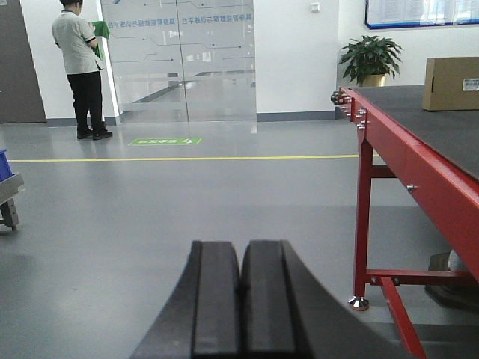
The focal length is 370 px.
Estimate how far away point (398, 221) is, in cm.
200.3
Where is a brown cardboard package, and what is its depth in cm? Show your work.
Position in the image: (452, 82)
Edge pixels: (450, 57), (450, 110)
Apparent size = 110 − 57 = 53 px
Real size ≈ 15.3 cm
Depth = focal length × real size ÷ apparent size = 370 × 15.3 ÷ 53 = 106.8 cm
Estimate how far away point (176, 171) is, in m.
2.954
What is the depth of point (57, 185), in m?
2.816
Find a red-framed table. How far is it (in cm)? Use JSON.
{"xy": [390, 139], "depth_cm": 96.2}
